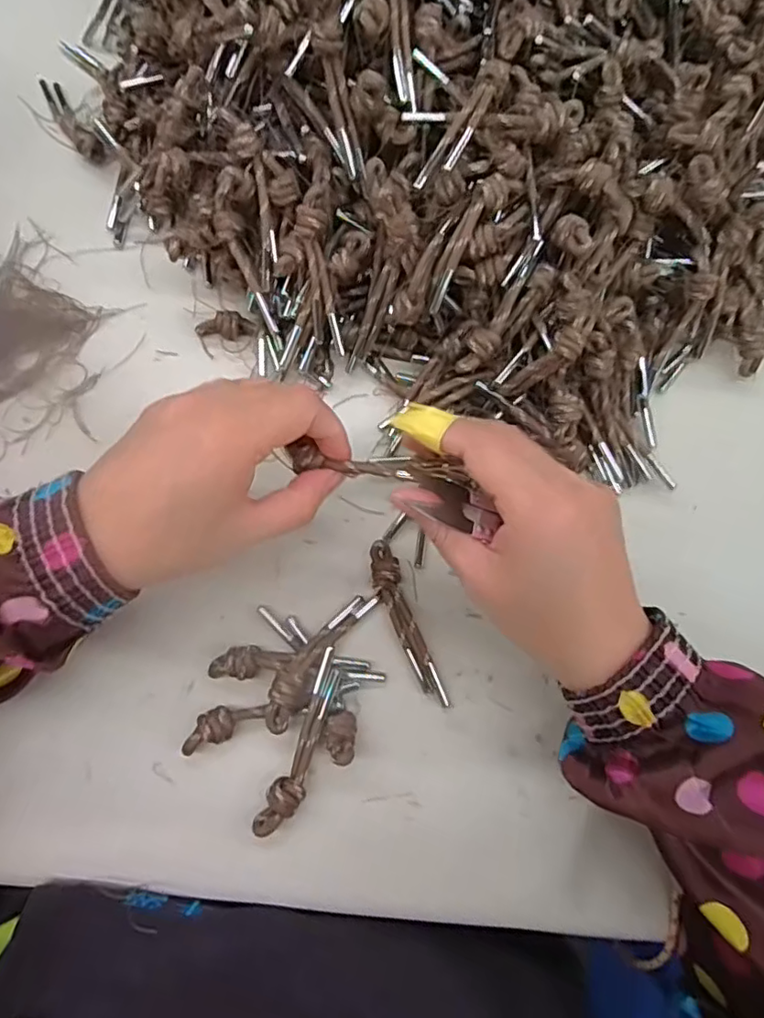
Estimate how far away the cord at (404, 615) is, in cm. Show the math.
Endpoints: (381, 540), (442, 707)
Actual size ≈ 9.4 cm
Size in the image = √((442 - 381)² + (707 - 540)²) = 178 px
Focal length ≈ 590 px
Depth = focal length × actual size / size in the image = 590 × 9.4 / 178 = 31.2 cm
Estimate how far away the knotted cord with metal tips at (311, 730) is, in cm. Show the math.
Endpoints: (333, 648), (256, 835)
Actual size ≈ 9.9 cm
Size in the image = √((333 - 256)² + (835 - 648)²) = 202 px
Depth = focal length × actual size / size in the image = 590 × 9.9 / 202 = 28.9 cm
